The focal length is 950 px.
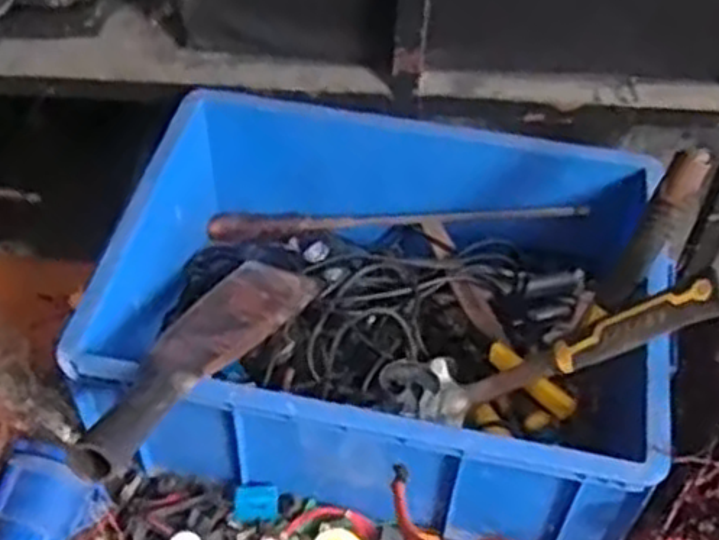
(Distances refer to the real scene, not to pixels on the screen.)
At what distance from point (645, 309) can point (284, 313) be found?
31.0cm

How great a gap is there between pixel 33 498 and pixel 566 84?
0.656 meters

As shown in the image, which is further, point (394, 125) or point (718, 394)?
point (394, 125)

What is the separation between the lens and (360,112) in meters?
1.006

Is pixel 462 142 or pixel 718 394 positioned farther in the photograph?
pixel 462 142

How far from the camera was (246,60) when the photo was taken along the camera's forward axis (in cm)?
101.0

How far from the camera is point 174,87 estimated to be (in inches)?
40.12

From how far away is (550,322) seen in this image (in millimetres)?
1000

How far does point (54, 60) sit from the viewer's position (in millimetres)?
1009

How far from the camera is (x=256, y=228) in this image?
3.511 ft

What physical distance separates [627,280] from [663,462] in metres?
0.177

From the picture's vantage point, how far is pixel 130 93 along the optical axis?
40.93 inches

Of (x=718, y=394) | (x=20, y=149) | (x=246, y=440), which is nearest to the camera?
(x=718, y=394)

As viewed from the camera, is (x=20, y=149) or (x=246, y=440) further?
(x=20, y=149)

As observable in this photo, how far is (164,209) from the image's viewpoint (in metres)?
0.896

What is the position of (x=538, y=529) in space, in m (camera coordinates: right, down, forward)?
(0.151, 0.218, 0.800)

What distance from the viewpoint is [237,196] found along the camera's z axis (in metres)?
1.072

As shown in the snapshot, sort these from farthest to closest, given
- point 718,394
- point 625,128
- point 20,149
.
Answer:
point 20,149, point 625,128, point 718,394

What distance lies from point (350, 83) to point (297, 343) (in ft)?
0.923

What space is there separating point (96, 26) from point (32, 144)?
982 millimetres

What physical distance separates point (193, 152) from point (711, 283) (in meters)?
0.527

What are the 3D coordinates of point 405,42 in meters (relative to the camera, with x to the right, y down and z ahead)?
(0.046, -0.224, 0.936)

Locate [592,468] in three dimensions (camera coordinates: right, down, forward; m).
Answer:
(0.174, 0.148, 0.712)
